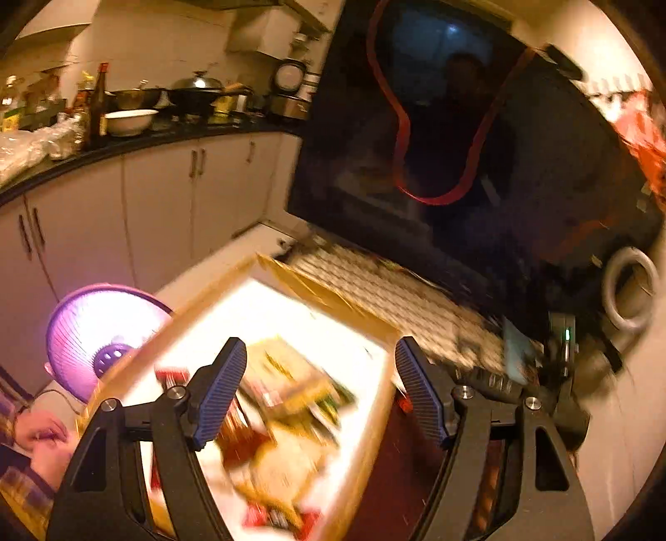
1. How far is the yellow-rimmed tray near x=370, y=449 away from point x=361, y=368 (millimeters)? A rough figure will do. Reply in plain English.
Measured point to point, the yellow-rimmed tray near x=370, y=449 and point x=361, y=368 are 114 mm apart.
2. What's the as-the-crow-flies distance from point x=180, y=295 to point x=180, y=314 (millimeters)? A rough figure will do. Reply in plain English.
The segment joining point x=180, y=295 and point x=180, y=314 has a length of 1105 mm.
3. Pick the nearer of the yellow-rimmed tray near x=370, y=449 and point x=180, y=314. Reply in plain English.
In this photo, of the yellow-rimmed tray near x=370, y=449 and point x=180, y=314, the one closer to the camera is the yellow-rimmed tray near x=370, y=449.
